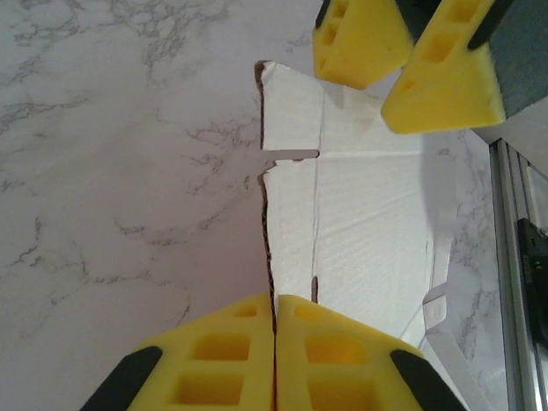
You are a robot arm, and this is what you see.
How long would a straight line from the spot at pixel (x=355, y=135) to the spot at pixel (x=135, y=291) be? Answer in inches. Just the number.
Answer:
6.1
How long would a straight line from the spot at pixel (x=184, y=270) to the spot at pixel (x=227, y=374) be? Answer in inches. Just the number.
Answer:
6.9
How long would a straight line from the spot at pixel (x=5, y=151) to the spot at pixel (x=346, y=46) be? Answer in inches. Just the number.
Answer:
8.1
